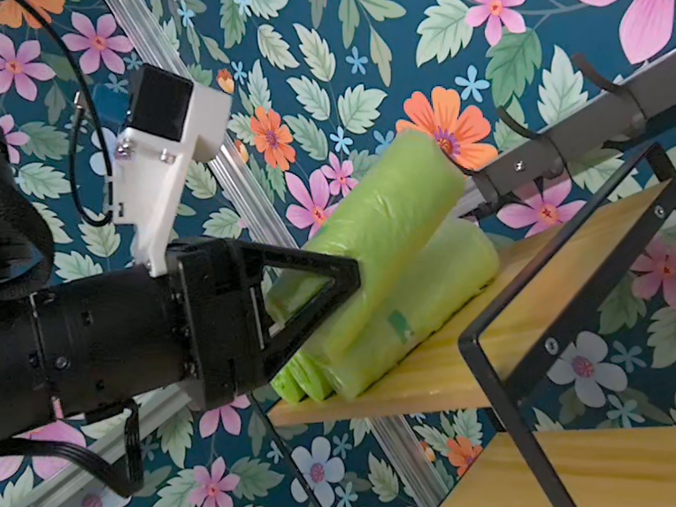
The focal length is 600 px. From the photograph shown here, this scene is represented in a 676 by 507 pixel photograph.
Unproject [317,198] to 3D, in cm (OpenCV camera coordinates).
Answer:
(-2.8, -7.0, 79.2)

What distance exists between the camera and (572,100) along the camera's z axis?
52.3 centimetres

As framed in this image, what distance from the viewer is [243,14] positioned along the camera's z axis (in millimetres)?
718

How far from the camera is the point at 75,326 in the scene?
22.8 cm

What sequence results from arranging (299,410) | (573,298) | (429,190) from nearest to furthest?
(573,298), (429,190), (299,410)

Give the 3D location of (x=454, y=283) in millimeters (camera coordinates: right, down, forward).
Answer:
(78, 18, 407)

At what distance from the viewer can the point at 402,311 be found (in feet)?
1.284

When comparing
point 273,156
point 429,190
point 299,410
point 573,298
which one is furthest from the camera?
point 273,156

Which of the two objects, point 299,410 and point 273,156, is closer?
point 299,410

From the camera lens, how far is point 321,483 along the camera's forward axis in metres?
0.851

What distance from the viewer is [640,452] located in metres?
0.465

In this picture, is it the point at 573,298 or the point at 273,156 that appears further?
the point at 273,156

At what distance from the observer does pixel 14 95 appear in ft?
2.486

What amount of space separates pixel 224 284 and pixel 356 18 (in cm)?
45.1

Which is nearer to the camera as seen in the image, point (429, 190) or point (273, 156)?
point (429, 190)

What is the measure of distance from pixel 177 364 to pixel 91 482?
21.28 inches

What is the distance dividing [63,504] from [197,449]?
16.7cm

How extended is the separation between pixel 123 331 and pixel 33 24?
73.3 cm

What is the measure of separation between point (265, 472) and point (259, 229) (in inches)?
12.59

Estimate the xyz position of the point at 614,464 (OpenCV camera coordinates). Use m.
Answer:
(0.212, 0.150, 0.472)

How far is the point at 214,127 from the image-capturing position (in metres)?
0.258

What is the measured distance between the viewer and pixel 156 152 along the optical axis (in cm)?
25.8

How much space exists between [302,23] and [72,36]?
374mm
